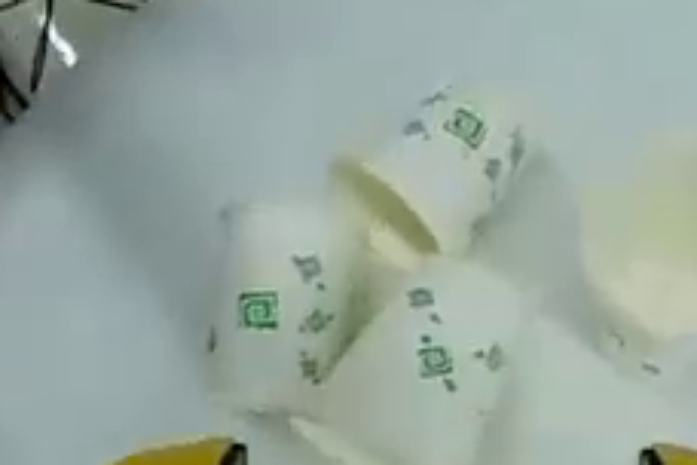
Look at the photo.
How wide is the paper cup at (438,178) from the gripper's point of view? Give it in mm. 51 mm
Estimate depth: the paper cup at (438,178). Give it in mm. 262 mm
